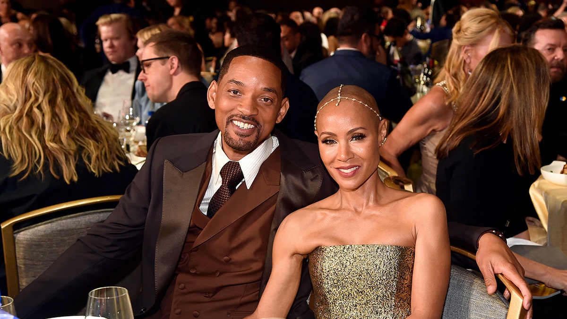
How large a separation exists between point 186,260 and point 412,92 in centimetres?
439

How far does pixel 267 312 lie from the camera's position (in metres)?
1.79

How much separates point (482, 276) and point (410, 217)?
17.8 inches

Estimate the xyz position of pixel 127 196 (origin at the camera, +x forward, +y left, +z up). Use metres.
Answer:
(2.16, 0.58, -0.14)

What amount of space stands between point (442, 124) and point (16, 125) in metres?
2.23

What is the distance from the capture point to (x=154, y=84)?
13.0 feet

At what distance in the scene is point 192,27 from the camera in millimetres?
10438

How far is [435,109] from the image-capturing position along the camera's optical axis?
3.29 m

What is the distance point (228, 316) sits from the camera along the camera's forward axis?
2061 mm

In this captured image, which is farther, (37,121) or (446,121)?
(446,121)

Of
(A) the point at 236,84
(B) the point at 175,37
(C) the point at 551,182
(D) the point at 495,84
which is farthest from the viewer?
(B) the point at 175,37

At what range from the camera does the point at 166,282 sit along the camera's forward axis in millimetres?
2092

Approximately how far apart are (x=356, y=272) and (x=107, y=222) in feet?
3.10

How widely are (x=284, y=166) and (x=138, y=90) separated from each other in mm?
3551

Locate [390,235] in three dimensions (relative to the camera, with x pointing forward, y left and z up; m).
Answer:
(1.76, -0.32, -0.23)

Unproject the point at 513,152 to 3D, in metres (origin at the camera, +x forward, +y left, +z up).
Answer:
(2.57, -1.01, 0.03)

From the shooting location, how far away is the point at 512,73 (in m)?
2.54

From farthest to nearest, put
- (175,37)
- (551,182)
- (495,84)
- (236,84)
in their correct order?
1. (175,37)
2. (551,182)
3. (495,84)
4. (236,84)

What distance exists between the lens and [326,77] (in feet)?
14.7

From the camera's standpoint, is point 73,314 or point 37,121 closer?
point 73,314

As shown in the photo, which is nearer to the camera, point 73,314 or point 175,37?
point 73,314

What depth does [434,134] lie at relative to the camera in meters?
3.37

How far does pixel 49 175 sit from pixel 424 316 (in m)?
1.75
